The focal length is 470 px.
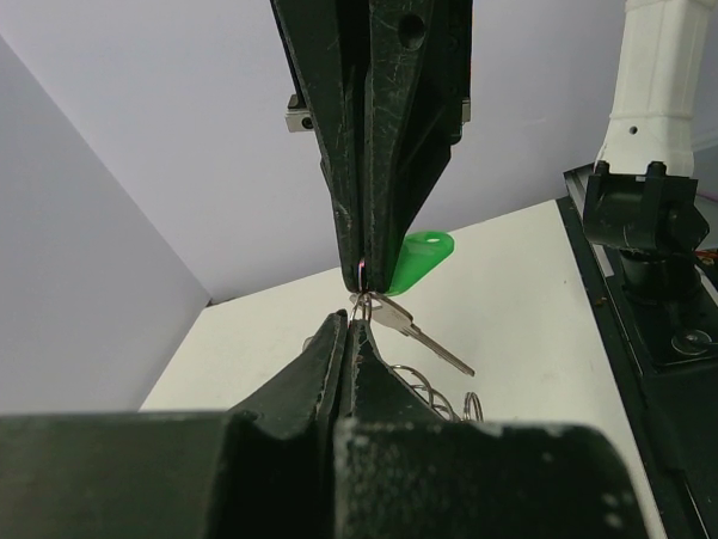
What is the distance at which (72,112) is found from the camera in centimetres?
80.7

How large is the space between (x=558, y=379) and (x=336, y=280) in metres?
0.434

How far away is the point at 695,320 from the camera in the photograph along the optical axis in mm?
426

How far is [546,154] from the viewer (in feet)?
2.353

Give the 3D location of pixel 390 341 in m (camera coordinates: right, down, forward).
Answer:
(0.041, 0.094, 0.619)

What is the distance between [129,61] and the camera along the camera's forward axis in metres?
0.737

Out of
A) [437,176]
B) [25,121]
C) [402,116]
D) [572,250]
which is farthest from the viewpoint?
[25,121]

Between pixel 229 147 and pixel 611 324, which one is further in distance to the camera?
pixel 229 147

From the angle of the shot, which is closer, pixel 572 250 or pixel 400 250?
pixel 400 250

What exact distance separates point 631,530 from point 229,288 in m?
1.012

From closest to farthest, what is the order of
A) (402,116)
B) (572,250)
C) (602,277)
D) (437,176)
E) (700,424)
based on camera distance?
(402,116) < (437,176) < (700,424) < (602,277) < (572,250)

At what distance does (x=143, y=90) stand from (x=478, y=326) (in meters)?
0.642

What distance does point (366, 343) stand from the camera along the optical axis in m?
0.118

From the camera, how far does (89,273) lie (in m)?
0.773

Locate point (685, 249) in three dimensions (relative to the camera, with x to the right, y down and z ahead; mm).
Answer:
(287, -18, 405)

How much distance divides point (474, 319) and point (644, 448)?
23.8cm

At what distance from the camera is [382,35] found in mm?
139

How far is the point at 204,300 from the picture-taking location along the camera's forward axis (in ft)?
3.302

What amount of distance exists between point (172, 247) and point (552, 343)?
753 millimetres

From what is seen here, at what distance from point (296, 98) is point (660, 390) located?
1.283 feet

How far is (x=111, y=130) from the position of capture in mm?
816

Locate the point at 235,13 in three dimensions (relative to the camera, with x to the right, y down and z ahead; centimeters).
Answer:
(-17.6, -36.5, 67.0)

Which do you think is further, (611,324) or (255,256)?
(255,256)
